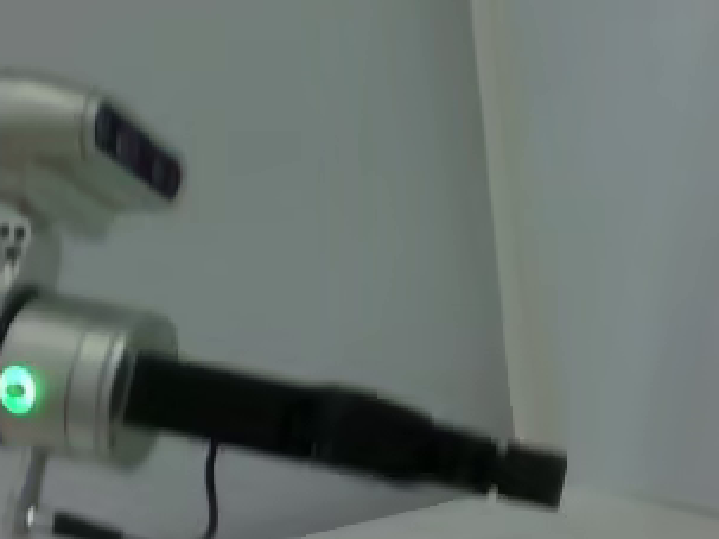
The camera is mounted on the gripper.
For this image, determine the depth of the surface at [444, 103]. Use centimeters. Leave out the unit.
96.2
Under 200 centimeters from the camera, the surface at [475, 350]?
yes
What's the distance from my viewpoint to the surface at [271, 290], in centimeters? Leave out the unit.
90.6
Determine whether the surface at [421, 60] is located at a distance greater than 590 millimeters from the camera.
yes
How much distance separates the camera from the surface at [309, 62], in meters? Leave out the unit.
0.909
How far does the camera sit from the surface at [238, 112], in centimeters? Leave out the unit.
88.7
